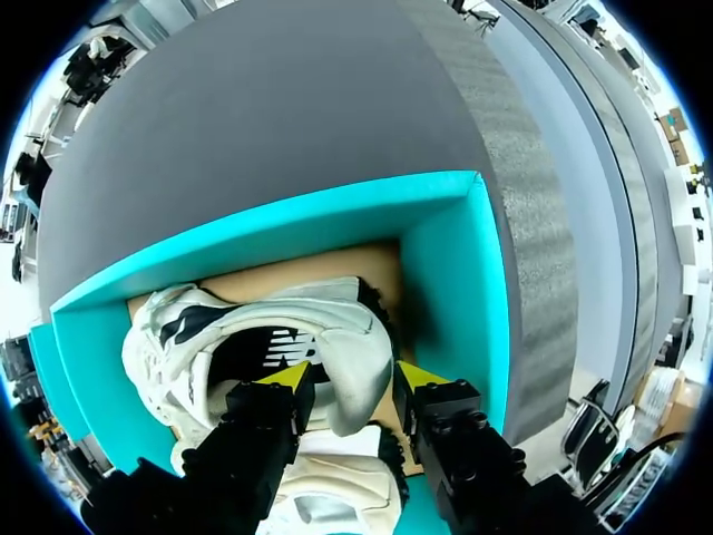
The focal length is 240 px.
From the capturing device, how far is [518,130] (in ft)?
0.663

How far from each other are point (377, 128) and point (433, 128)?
60 millimetres

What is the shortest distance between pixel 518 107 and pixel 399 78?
17.3 centimetres

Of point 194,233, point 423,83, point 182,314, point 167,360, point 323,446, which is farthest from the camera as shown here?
point 423,83

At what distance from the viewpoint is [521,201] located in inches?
8.07

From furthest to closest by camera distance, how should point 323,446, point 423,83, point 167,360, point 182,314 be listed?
1. point 423,83
2. point 323,446
3. point 182,314
4. point 167,360

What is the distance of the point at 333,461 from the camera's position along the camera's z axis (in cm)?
15.3

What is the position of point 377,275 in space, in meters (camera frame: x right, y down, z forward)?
(0.019, 0.002, 0.200)

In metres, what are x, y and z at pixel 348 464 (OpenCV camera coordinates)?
(-0.006, 0.160, 0.150)

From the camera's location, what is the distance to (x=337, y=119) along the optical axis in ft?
0.665

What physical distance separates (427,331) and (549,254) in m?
0.199

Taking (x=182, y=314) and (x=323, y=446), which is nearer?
(x=182, y=314)

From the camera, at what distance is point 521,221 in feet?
0.676

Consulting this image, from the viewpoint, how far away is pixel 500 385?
0.223ft

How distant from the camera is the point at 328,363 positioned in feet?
0.286

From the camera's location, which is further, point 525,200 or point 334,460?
point 525,200

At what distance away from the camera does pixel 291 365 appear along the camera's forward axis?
16.1 cm

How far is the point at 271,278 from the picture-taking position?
201 mm

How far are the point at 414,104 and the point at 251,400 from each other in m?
0.284

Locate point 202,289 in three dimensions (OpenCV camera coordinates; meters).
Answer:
(-0.153, 0.016, 0.200)

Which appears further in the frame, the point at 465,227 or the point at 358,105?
the point at 358,105

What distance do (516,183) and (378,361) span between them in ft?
0.797

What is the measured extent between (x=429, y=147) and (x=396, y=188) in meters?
0.179
